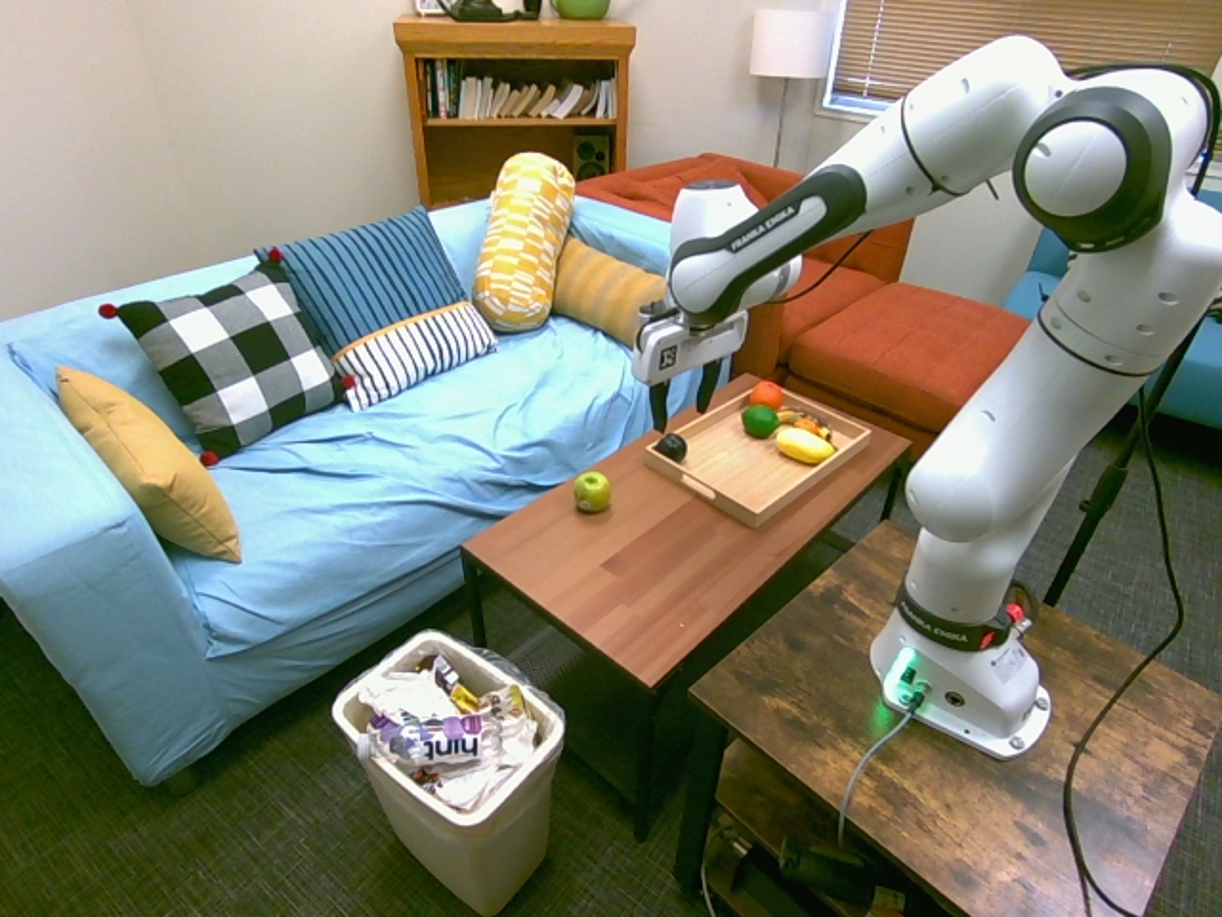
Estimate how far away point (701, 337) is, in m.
1.067
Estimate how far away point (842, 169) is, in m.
0.738
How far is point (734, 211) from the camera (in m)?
0.927
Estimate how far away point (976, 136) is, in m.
0.673
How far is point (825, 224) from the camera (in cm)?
75.9
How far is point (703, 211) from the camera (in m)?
0.934
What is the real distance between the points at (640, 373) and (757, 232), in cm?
28.1
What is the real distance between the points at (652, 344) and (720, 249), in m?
0.196
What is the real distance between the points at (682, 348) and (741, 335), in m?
0.124
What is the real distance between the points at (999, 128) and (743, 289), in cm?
28.2
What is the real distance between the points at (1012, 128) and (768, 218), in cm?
22.9
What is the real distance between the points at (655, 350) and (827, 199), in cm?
32.2
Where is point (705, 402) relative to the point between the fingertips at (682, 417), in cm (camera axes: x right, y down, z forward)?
3.5, -2.4, 0.7
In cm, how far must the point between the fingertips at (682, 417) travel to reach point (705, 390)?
5.3
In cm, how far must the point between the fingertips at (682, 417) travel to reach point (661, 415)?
5.9
